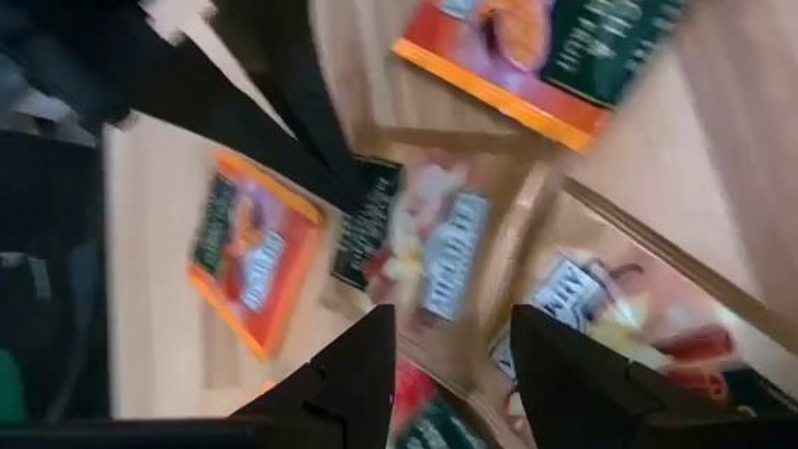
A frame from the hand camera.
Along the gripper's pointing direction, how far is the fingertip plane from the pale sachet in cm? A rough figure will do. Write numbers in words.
Three centimetres.

